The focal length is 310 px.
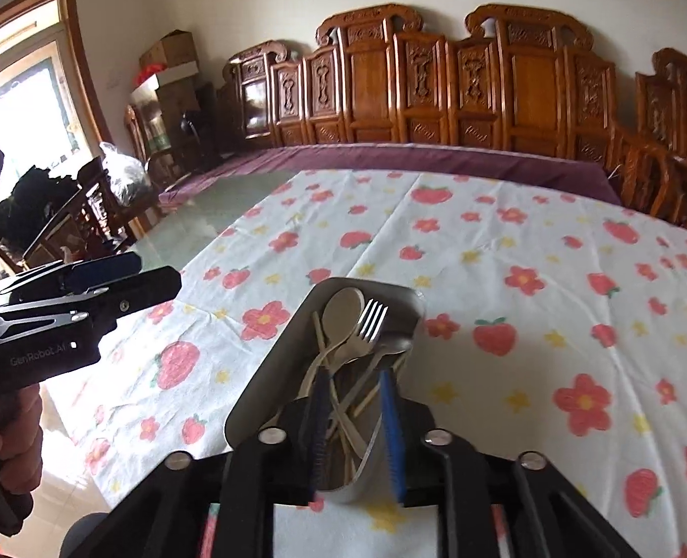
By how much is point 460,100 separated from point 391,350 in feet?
3.789

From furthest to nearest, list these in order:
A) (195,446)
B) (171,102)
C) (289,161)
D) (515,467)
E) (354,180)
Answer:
(171,102), (289,161), (354,180), (195,446), (515,467)

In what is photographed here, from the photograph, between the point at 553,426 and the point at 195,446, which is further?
the point at 195,446

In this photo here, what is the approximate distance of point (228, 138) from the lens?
68.10 inches

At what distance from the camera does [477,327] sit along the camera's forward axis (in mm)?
316

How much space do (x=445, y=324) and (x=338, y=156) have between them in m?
1.059

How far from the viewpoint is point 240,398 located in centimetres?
24.1

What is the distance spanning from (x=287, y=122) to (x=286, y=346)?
1.511 meters

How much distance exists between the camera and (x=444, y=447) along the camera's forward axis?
69 mm

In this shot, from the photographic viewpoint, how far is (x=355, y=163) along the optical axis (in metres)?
1.105

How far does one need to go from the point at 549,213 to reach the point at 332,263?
0.394 m

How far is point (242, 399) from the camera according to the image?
24.3 cm

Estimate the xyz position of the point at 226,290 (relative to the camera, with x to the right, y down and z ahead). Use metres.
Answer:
(-0.183, 0.015, 0.461)

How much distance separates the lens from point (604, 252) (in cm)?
36.0

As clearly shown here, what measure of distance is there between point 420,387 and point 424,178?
49.4cm

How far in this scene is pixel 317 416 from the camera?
87mm

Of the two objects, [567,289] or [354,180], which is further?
[354,180]

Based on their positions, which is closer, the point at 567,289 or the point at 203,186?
the point at 567,289

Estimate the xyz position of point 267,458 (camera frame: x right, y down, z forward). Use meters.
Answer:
(-0.019, 0.044, 0.065)

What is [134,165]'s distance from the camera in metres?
1.525

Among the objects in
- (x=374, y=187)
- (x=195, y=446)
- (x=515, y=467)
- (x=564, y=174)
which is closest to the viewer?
(x=515, y=467)

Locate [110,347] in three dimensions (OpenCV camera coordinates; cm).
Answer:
(-40.4, 10.9, 41.5)

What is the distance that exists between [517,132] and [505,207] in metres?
0.759
